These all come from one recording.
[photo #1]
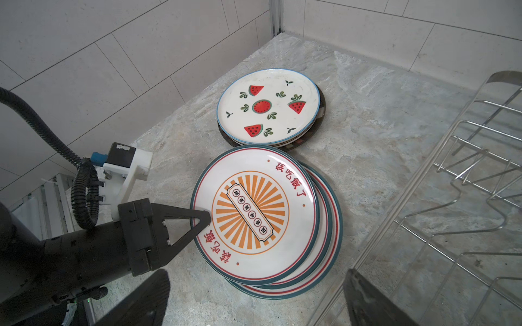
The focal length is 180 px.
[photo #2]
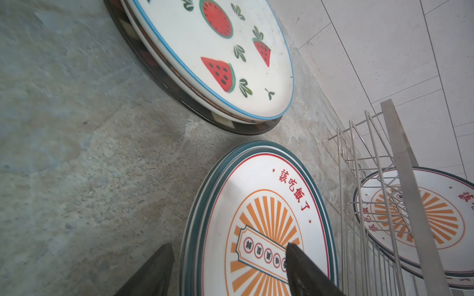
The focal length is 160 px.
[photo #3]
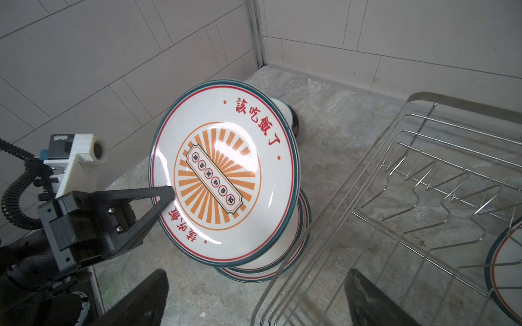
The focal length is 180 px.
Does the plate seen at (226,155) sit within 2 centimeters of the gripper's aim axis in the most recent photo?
Nope.
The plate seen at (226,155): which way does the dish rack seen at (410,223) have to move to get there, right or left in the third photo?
left
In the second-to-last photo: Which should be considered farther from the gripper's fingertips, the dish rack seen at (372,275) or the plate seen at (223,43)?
dish rack
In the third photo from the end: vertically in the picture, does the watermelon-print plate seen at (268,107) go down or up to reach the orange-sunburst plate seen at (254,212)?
down
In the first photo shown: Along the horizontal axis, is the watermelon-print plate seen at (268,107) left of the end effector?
Nope.
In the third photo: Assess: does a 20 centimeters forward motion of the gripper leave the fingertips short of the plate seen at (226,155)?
Nope.
